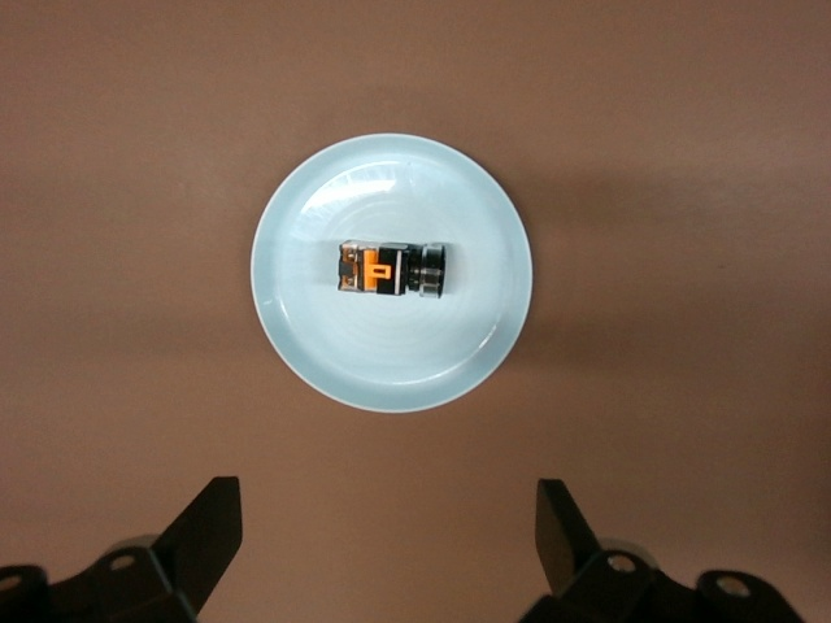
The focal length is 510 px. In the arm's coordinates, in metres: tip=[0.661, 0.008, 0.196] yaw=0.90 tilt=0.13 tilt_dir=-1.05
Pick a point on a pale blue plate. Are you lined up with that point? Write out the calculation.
Pale blue plate: at (377, 351)
Going straight down, the gripper lands at: (418, 345)
Gap right in the image ≈ -0.030 m
Gap up in the image ≈ -0.003 m
Image right, in the arm's axes = (cos(yaw), sin(yaw)) = (cos(0.90), sin(0.90)) = (0.622, 0.783)
Image up, in the arm's axes = (-sin(yaw), cos(yaw)) = (-0.783, 0.622)
Move = gap right × image right + gap up × image up = -0.030 × (0.622, 0.783) + (-0.003) × (-0.783, 0.622) = (-0.016, -0.025) m
Goal = tip + move = (0.661, 0.008) + (-0.016, -0.025) = (0.645, -0.017) m
Distance to move = √((-0.016)² + (-0.025)²) = 0.030 m
Lined up (within 0.02 m)? 0.030 ≥ 0.02, so no
